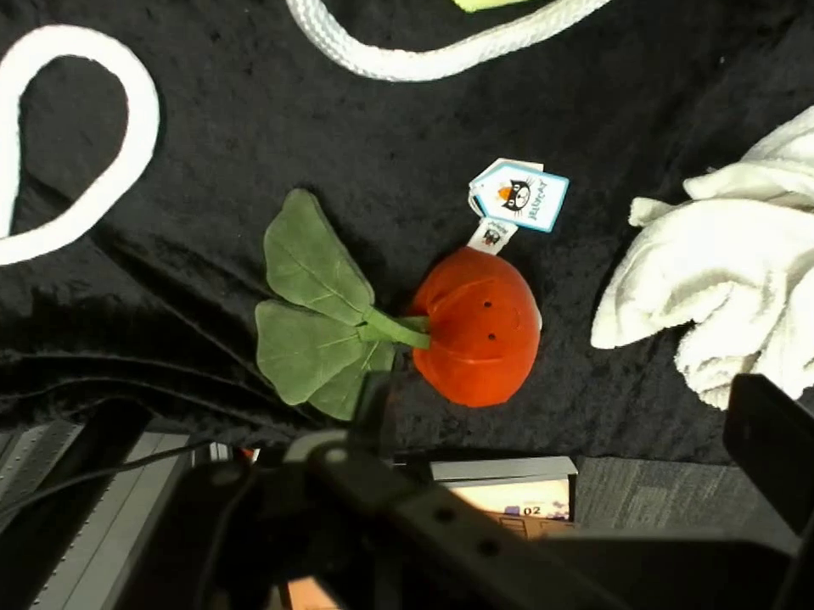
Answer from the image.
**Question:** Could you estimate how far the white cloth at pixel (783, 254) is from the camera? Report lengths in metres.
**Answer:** Somewhere near 0.318 m.

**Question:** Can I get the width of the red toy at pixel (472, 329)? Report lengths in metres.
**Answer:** roughly 0.076 m

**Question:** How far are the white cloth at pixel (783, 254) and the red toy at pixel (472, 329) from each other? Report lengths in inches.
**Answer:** Somewhere around 6.4 in.

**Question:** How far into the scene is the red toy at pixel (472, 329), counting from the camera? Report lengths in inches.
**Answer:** Its depth is about 12.4 in.

